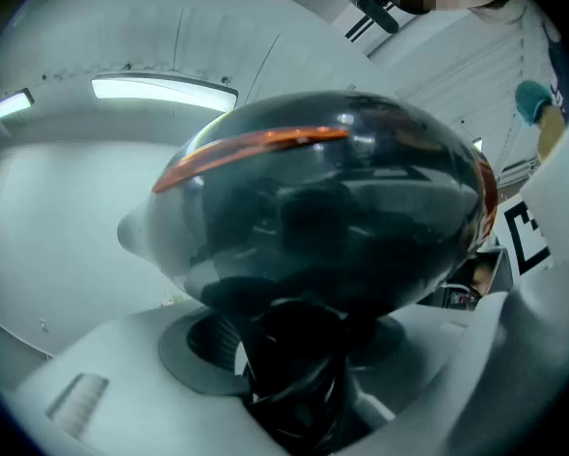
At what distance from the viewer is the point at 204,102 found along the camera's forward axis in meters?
0.758

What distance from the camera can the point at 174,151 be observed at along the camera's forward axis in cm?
105.7

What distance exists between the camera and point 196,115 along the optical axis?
114.5 centimetres

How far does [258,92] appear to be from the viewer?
105.8 centimetres
